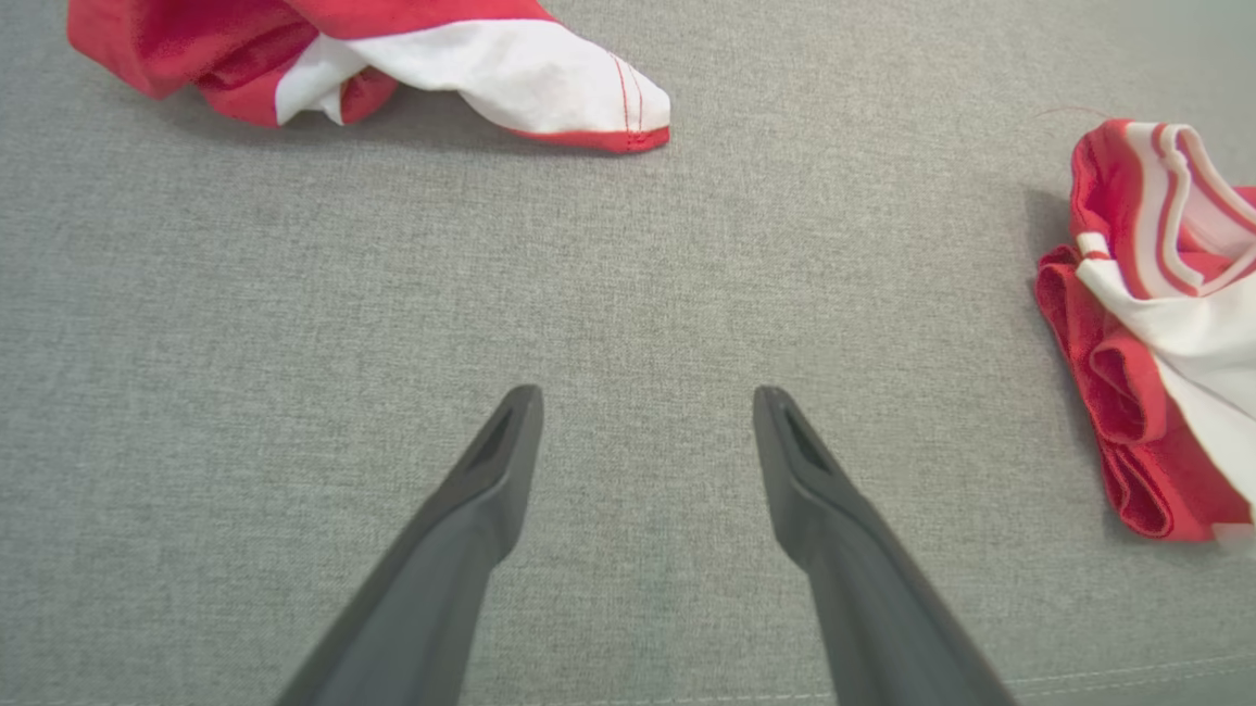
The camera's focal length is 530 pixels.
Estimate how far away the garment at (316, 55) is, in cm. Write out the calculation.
Real size ≈ 19.5 cm
Edges: (68, 37), (651, 81)
Size in pixels = √((651 − 68)² + (81 − 37)²) = 585 px
Distance = focal length × real size / size in pixels = 530 × 19.5 / 585 = 17.7 cm
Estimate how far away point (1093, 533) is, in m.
0.19
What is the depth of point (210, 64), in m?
0.15
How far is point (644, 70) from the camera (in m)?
0.22
